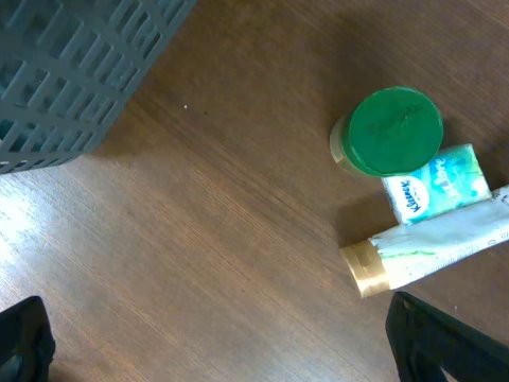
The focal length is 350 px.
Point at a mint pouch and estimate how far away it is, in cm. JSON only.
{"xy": [442, 187], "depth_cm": 29.7}
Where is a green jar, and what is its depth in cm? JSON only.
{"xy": [387, 136], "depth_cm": 25.1}
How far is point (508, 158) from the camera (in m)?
0.317
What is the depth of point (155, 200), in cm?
36.8
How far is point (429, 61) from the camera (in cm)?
32.4
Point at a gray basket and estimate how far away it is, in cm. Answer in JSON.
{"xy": [13, 73], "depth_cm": 18.3}
